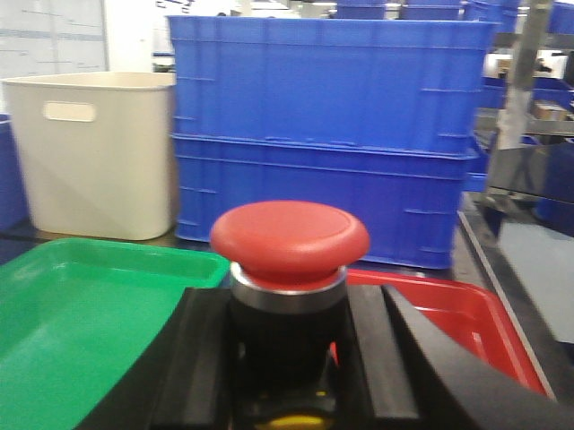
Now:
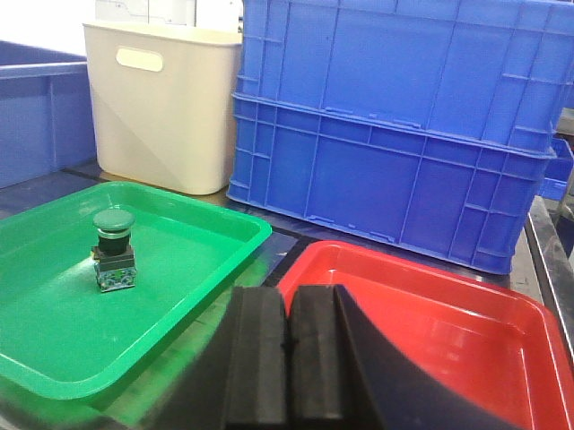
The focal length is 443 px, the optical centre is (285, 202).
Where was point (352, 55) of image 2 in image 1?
[283, 86]
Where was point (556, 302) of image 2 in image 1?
[495, 285]
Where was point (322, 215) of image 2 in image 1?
hidden
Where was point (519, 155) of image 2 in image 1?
[445, 159]
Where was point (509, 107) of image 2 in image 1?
[429, 117]
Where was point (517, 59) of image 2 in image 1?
[429, 75]
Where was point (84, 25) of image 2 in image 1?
[5, 83]
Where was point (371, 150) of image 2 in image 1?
[313, 171]
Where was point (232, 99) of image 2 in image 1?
[171, 140]
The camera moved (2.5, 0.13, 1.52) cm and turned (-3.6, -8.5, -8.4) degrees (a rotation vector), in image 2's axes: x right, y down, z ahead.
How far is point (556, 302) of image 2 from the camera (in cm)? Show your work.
Match in image 1: (495, 285)
Lens distortion: small
With the camera's turn undone = (495, 285) rotated by (3.6, 8.5, 8.4) degrees = (565, 299)
Disparity in x = 565 − 556 = 9 px, too small to triangulate
Depth ≈ 49.4 cm
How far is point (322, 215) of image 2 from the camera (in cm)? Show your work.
Match in image 1: hidden, so can't triangulate
Depth ≈ 64.1 cm
